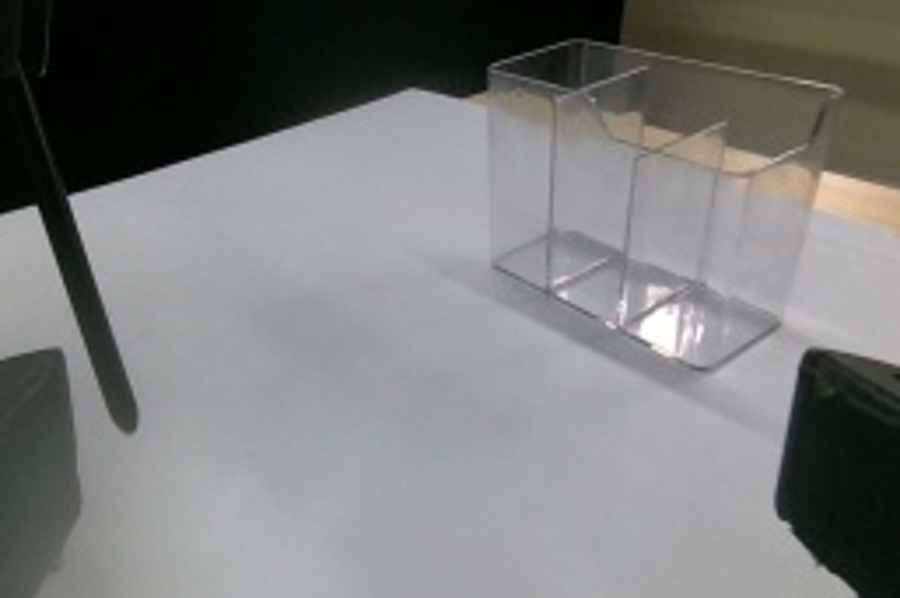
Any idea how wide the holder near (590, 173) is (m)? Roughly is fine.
About 0.13 m.
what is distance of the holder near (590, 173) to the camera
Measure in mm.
305 mm, roughly.
